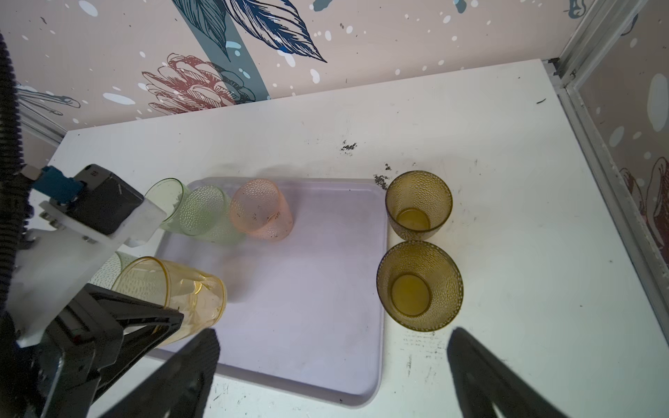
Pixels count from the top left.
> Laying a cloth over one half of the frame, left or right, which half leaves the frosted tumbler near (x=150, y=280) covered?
left
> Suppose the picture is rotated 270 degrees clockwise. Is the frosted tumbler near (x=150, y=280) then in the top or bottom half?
bottom
